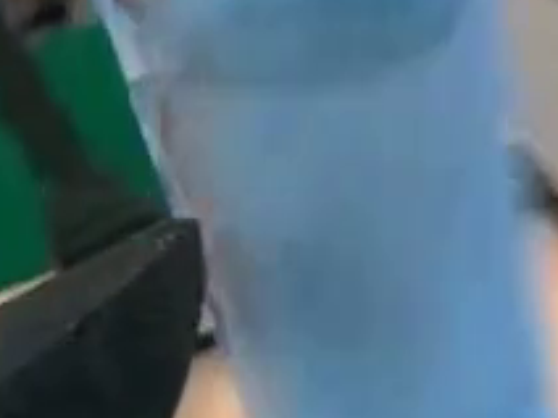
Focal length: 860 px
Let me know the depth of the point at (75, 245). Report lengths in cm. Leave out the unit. 66.4
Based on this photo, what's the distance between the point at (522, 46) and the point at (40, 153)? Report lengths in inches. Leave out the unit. 104.5
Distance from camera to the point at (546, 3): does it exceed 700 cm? no
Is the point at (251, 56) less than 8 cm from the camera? no
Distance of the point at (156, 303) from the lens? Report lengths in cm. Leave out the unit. 9.7
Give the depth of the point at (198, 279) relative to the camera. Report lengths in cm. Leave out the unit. 11.0
